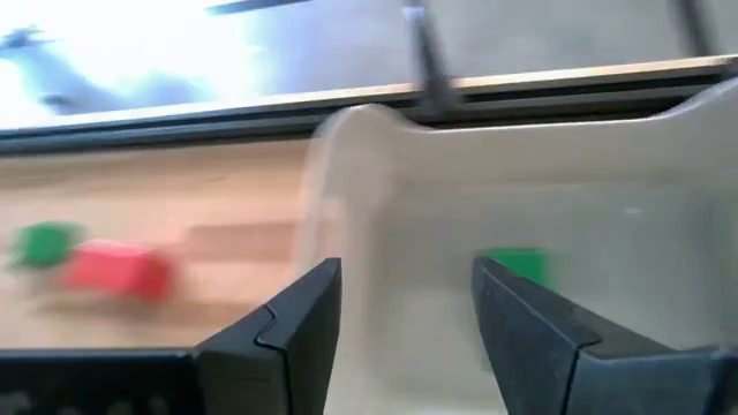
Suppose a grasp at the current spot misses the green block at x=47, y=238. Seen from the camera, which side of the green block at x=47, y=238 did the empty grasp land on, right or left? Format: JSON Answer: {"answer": "right"}
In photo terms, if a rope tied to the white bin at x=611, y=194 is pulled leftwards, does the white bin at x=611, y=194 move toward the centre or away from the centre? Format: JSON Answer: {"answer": "toward the centre"}
